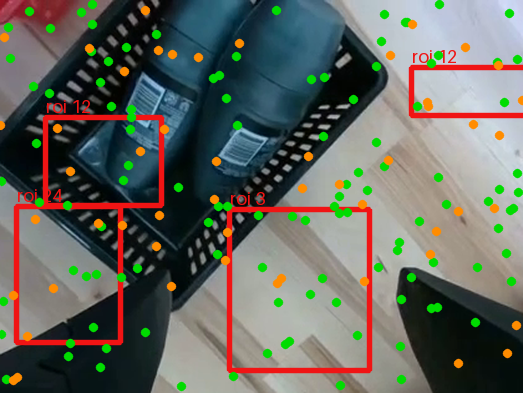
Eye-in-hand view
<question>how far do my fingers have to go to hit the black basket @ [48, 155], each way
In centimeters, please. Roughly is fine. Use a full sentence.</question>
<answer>In the tool frame, the black basket @ [48, 155] is offset from the fingertips by 12 centimeters to the left, 2 centimeters up and 11 centimeters forward.</answer>
